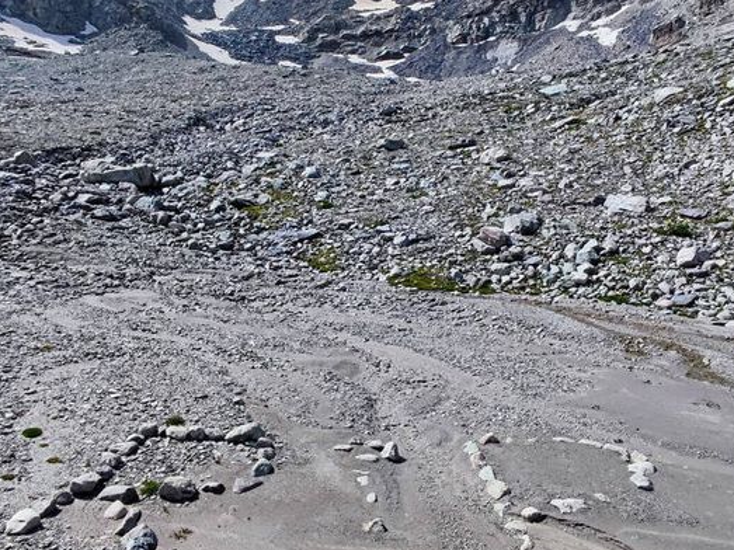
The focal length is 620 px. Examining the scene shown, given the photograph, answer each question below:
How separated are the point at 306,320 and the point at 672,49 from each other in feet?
113

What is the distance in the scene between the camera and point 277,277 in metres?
21.0

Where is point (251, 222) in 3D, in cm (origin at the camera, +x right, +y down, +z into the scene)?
(-478, -223, 2565)

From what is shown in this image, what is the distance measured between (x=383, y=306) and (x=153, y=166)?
1842 cm

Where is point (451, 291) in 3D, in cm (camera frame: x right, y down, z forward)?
(272, 49, 1982)

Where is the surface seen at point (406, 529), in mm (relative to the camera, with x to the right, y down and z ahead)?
(553, 3524, 8806)

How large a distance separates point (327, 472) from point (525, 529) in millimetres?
3166

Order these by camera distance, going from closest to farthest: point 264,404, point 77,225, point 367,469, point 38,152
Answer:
1. point 367,469
2. point 264,404
3. point 77,225
4. point 38,152

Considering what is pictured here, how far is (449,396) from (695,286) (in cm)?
953

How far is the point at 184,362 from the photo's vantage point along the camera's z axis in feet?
46.6

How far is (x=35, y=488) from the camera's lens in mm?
9106

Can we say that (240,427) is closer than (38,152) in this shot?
Yes

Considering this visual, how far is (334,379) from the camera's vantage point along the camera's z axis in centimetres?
1379

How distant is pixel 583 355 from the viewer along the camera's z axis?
1501 centimetres

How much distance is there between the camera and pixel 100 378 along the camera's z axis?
13.0 metres

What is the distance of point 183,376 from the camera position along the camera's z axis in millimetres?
13394

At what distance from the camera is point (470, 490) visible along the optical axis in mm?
9758

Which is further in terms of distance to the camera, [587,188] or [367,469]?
[587,188]

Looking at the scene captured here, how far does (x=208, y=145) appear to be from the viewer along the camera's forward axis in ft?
115

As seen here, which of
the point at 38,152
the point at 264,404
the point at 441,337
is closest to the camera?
the point at 264,404

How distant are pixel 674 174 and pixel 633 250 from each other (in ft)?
20.2

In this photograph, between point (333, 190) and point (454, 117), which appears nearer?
point (333, 190)

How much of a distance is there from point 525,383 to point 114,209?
19103 millimetres
